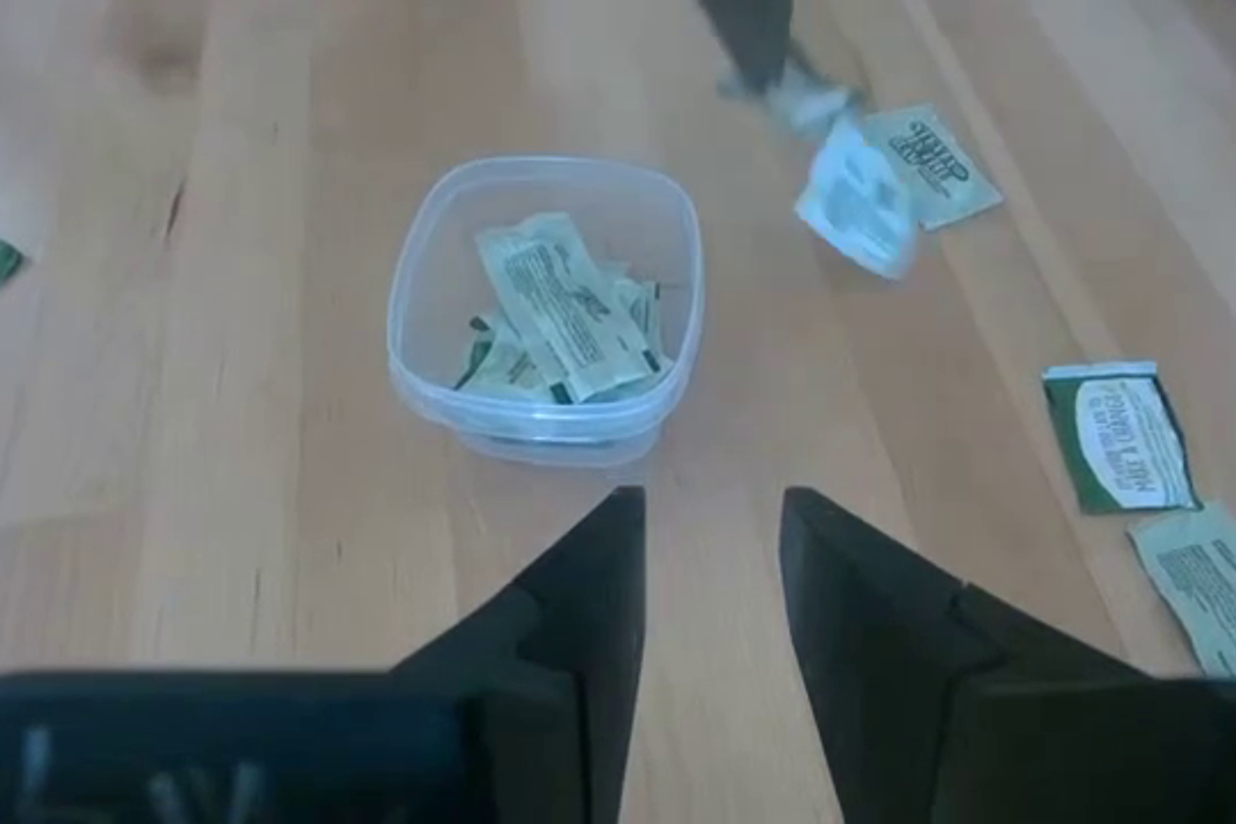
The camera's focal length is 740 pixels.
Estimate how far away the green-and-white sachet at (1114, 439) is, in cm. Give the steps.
Actual span: about 4.0 cm
Opposite edges: (1062, 452), (1176, 424)
Span in pixels = sqrt((1176 - 1062)^2 + (452 - 424)^2) = 117 px
Depth = focal length * actual span / span in pixels = 740 * 4.0 / 117 = 25.3 cm
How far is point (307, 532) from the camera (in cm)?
22.7
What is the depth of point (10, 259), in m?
0.272
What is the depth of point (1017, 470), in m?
0.236
